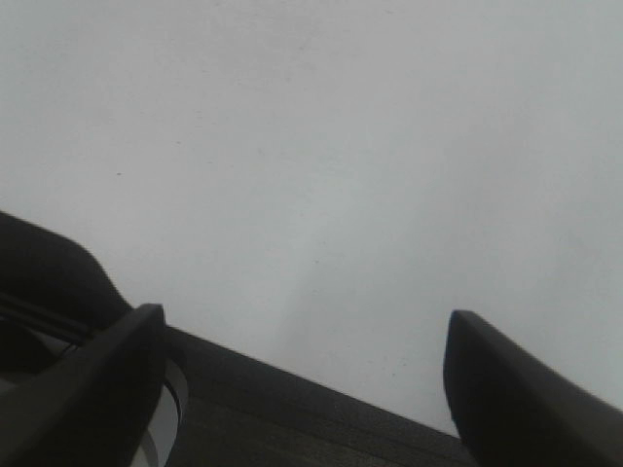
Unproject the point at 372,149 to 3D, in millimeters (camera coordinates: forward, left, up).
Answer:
(308, -38, 42)

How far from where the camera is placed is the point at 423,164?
12.24 inches

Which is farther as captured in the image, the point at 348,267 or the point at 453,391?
the point at 348,267

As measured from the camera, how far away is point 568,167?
1.063 ft

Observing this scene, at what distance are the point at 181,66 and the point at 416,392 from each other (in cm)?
24.4

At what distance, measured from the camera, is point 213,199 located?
0.293m

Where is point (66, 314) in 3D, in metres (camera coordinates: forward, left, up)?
(0.284, 0.142, -0.057)

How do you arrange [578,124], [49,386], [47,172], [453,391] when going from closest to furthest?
[49,386] < [453,391] < [47,172] < [578,124]

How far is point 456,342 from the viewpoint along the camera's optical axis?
0.382ft

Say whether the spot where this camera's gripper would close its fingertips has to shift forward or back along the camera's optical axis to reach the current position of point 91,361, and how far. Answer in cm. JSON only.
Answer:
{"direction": "back", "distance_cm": 3.4}

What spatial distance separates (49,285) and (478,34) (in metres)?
0.310

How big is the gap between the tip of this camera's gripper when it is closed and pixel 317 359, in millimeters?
179

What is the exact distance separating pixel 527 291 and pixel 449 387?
21.7 centimetres

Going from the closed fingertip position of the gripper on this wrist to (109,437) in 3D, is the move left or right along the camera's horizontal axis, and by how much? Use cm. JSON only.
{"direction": "left", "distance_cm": 3.6}

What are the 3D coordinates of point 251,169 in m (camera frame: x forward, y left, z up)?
(0.298, 0.037, 0.028)

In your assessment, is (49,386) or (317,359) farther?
(317,359)

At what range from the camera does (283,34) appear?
0.309 metres

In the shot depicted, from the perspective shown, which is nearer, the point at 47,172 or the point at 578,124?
the point at 47,172

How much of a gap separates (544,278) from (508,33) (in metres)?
0.164

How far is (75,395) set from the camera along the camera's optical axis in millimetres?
75

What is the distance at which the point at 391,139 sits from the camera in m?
0.310

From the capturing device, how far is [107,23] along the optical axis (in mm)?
295

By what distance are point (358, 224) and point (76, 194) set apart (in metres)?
0.167

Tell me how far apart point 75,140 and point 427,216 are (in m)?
0.217

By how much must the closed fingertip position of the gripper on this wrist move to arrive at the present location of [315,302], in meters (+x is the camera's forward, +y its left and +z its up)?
(0.173, -0.002, -0.021)

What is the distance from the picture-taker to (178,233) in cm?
28.9

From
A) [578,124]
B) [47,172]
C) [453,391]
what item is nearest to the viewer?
[453,391]
